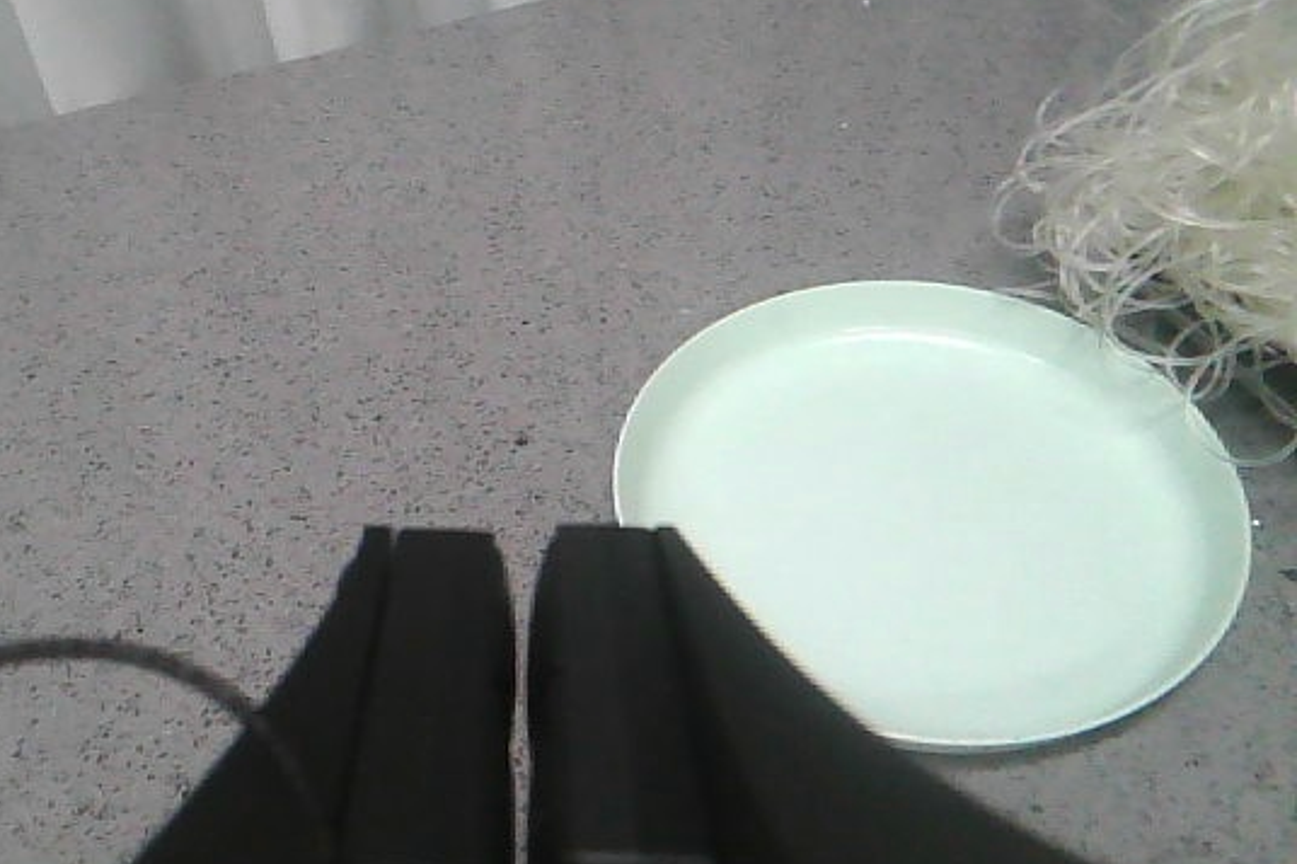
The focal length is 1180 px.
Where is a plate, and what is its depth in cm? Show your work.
Pixel: (976, 519)
Edges: (730, 315), (1176, 684)
Size in pixels = sqrt((1176 - 730)**2 + (684 - 315)**2) = 579 px
Actual size ~ 18.2 cm
Depth = focal length * actual size / size in pixels = 1180 * 18.2 / 579 = 37.1 cm
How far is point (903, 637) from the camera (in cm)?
34.6
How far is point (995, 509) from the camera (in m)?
0.376
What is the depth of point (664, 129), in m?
0.572
